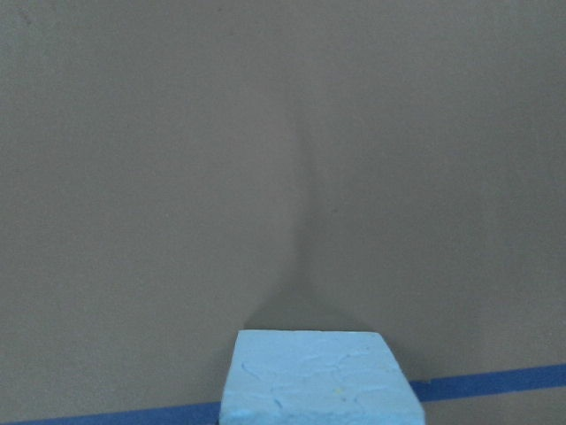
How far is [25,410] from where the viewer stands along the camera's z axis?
17.9cm

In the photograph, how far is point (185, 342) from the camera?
0.17 metres

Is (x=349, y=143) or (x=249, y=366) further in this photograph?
(x=349, y=143)

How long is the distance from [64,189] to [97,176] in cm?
1.5

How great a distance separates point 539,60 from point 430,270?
0.09 m

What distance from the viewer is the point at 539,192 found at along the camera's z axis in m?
0.17

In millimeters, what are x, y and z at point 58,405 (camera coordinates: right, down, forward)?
(-98, 83, 179)

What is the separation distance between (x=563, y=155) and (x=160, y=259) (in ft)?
0.56

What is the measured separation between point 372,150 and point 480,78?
0.167ft

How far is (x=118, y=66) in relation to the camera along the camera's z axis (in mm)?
164

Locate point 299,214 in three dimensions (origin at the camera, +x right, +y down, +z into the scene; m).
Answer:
(0.007, 0.000, 0.169)

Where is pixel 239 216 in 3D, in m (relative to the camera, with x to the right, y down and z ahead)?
(-0.018, 0.001, 0.169)

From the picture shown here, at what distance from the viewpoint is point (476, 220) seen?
0.17 m

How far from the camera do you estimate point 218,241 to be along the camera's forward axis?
6.71 inches

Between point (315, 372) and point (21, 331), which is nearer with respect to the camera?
point (315, 372)

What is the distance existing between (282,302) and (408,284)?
0.173ft

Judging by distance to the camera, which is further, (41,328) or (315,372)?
(41,328)

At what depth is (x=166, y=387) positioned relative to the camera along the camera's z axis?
6.97 inches

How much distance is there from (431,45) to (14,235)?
187mm

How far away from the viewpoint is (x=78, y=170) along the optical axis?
0.553ft

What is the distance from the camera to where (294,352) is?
0.498ft
